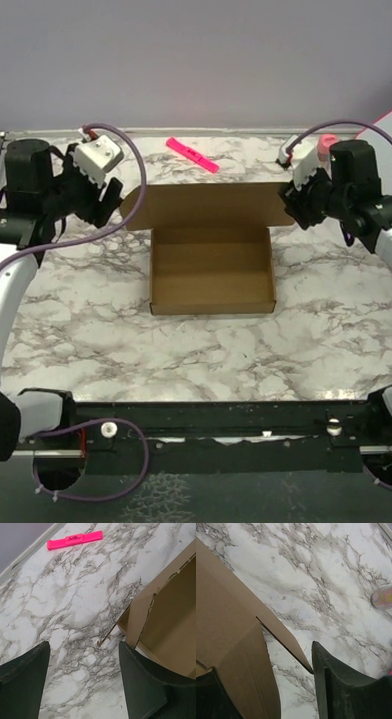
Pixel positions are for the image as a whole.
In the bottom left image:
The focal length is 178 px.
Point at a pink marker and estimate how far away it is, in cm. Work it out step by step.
Pixel: (74, 540)
Opposite edges: (46, 546), (102, 534)
Apparent size = sqrt((102 - 46)^2 + (546 - 534)^2) = 57 px
Actual size: about 16.0 cm
Depth = focal length * actual size / apparent size = 178 * 16.0 / 57 = 50.0 cm
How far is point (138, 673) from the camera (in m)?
0.088
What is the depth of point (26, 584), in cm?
49.6
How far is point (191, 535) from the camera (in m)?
0.425
